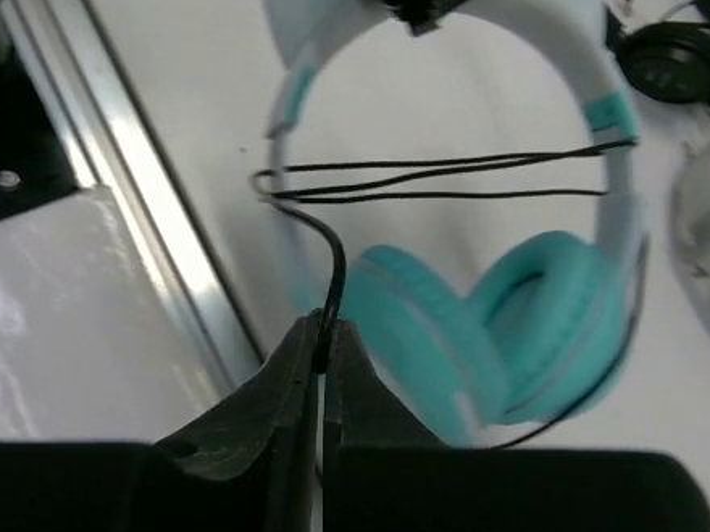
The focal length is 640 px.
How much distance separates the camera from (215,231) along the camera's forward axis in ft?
1.294

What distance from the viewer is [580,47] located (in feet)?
0.907

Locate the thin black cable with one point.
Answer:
[336,258]

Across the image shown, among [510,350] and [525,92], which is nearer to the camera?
[510,350]

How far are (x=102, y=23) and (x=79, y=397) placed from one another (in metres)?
0.243

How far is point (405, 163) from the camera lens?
0.442m

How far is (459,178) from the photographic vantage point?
45.4 cm

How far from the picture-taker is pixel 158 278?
0.375m

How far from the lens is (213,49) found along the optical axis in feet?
1.404

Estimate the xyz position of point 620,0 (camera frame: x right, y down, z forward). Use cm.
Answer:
(23.0, -23.0, 54.2)

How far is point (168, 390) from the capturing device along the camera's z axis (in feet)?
1.173

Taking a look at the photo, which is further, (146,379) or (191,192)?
(191,192)

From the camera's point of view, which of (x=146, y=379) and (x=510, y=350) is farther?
(x=146, y=379)

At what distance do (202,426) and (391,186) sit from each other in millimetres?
363

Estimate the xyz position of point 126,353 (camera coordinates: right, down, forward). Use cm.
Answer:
(-12.9, 5.0, 35.6)

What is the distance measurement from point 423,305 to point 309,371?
0.349 feet

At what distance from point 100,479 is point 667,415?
48.5 cm

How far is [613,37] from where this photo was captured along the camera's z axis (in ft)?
1.641
